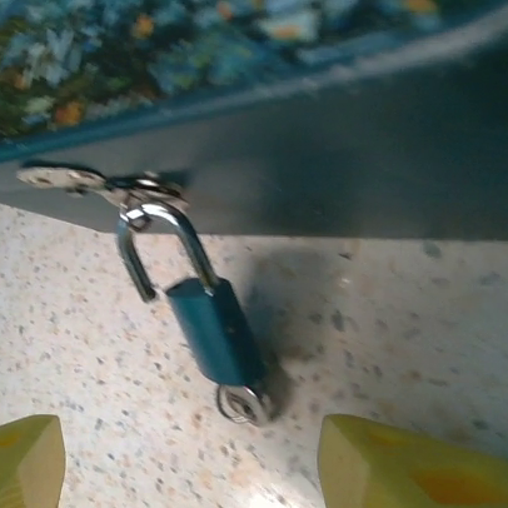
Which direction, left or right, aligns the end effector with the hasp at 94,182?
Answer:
The answer is left.
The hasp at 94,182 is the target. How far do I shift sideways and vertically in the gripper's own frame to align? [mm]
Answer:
Move the gripper 18 mm left and 44 mm up.
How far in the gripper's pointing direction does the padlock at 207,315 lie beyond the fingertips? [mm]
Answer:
26 mm or so.
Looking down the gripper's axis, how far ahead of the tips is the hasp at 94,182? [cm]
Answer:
2.1 cm along the approach axis.
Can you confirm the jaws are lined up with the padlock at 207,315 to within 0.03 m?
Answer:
Yes
